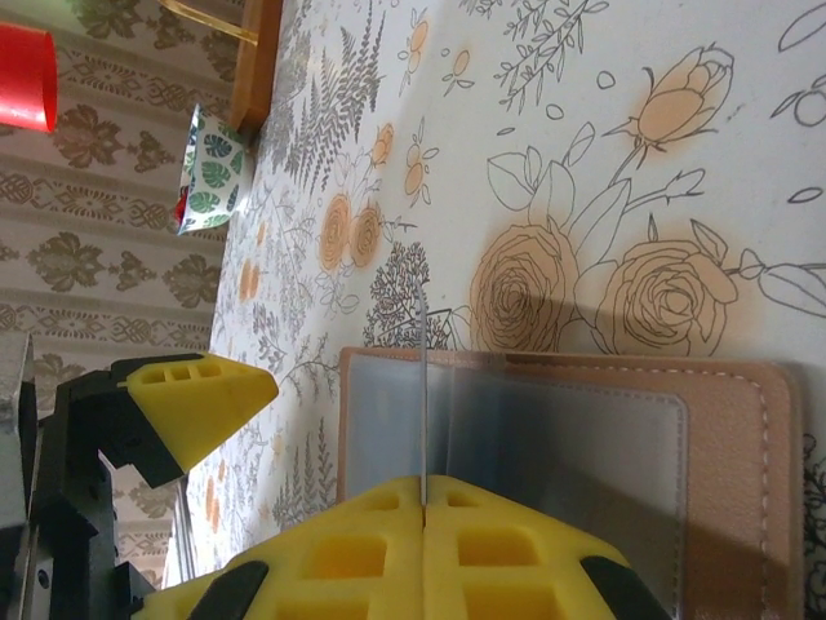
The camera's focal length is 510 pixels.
horizontal and vertical gripper correction for the wallet = Right: 1.6 inches and up: 0.6 inches.
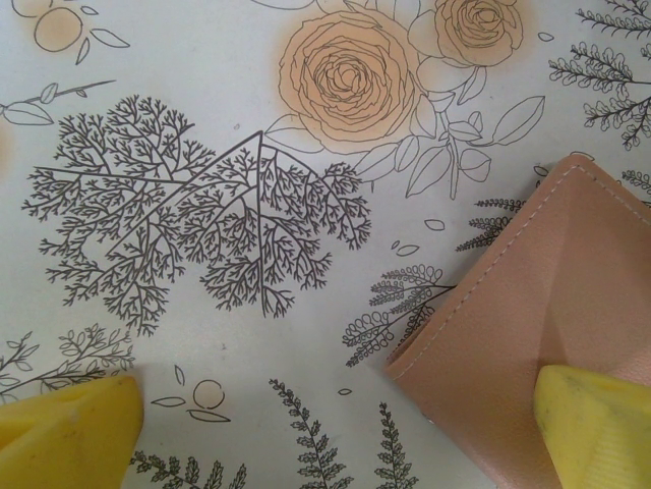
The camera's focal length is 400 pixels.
horizontal and vertical gripper correction for the wallet = Right: 2.1 inches and up: 0.8 inches.
